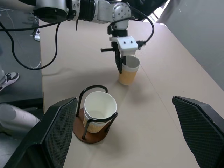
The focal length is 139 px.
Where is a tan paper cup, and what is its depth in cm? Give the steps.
Location: (129, 71)
Opposite edges: (123, 84), (134, 56)
Span in pixels = sqrt((134 - 123)^2 + (84 - 56)^2) = 30 px
Real span ≈ 10.3 cm
Distance = focal length * real span / span in pixels = 139 * 10.3 / 30 = 47.7 cm
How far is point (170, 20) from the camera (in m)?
0.974
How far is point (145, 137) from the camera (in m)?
0.408
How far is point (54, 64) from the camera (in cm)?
47.6
